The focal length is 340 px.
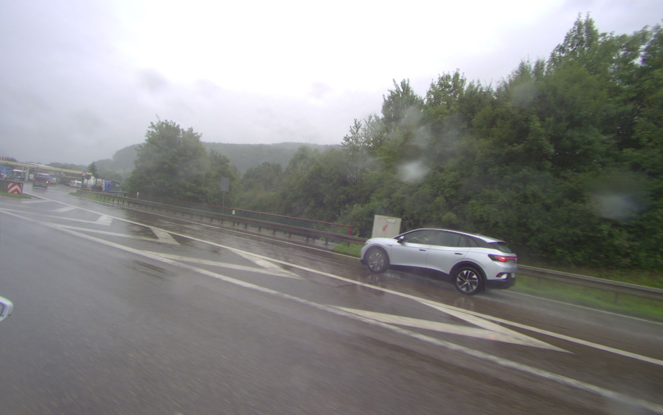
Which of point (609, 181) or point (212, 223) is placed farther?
point (212, 223)

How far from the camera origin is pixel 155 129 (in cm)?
3724

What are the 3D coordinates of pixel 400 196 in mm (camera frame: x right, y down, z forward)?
(3989, -1165, 20071)

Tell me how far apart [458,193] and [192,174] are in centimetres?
2856

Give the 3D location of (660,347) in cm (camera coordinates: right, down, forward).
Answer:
(593, 227, 618)

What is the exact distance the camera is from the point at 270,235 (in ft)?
63.8

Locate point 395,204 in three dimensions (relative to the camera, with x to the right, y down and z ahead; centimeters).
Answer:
(371, -71, 2033)

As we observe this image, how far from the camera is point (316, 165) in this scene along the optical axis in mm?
67999

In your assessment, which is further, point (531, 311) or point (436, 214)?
point (436, 214)

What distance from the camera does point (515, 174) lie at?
53.9 ft

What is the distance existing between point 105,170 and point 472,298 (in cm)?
5244

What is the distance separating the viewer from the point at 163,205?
27814 millimetres

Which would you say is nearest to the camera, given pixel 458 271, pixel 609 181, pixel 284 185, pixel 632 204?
pixel 458 271

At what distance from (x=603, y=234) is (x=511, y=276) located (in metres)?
8.76

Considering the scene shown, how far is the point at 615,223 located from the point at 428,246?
984cm

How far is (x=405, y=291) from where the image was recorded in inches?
336

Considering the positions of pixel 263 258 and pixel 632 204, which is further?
pixel 632 204

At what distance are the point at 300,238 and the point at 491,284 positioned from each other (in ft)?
39.4

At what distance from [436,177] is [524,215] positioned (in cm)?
595

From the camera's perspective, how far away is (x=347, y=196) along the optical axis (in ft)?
189

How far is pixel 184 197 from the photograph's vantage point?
36.2 metres

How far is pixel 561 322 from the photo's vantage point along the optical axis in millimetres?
7177

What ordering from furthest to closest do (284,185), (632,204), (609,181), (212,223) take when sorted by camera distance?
(284,185)
(212,223)
(609,181)
(632,204)
